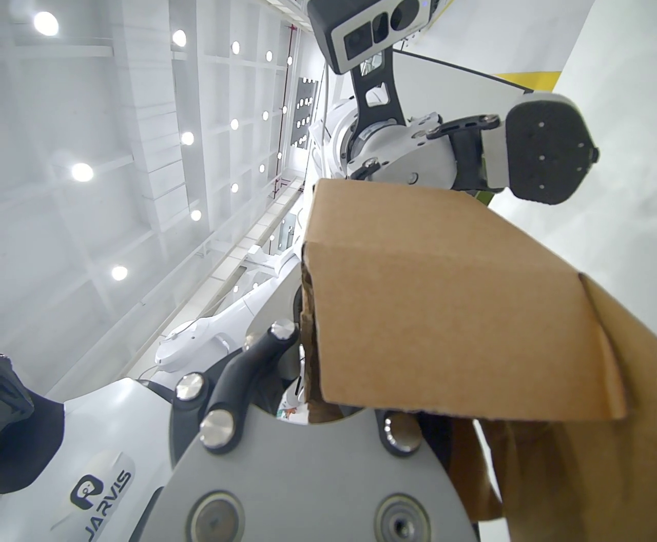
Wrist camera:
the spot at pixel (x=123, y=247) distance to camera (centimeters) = 364
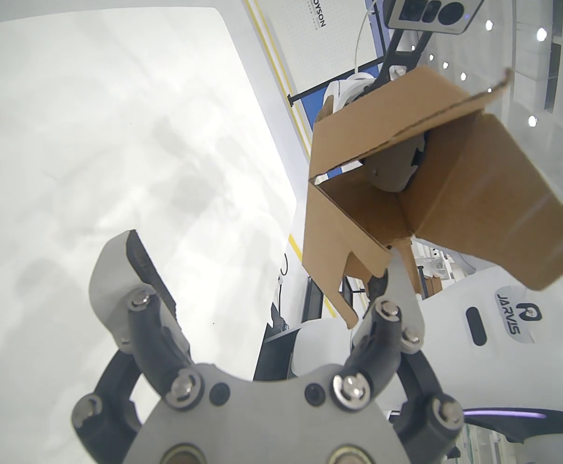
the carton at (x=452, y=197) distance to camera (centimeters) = 11
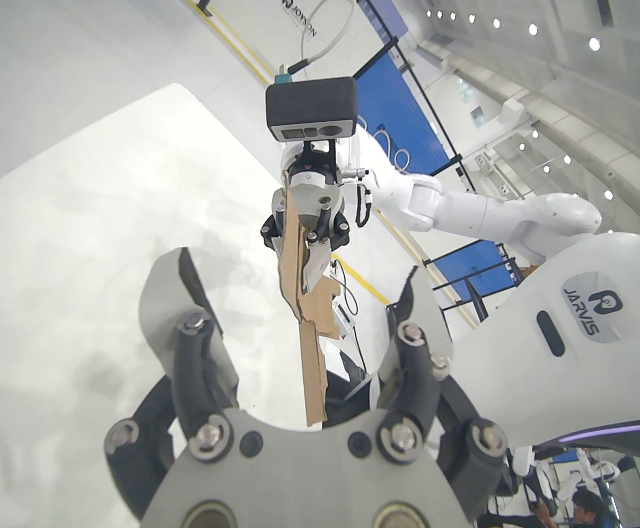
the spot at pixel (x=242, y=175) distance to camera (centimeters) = 61
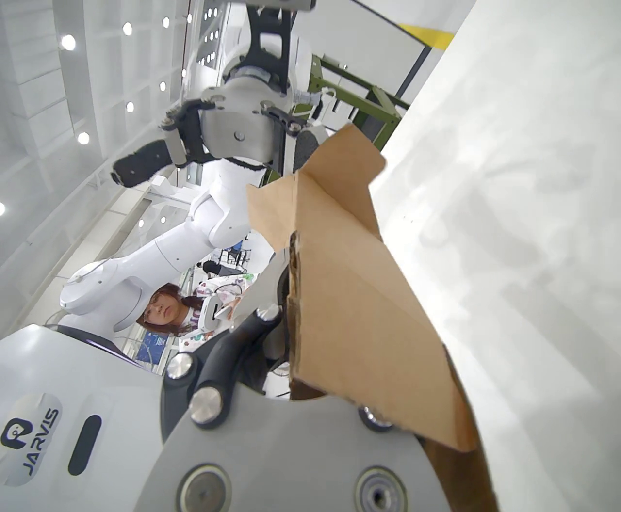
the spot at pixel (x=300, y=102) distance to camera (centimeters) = 24
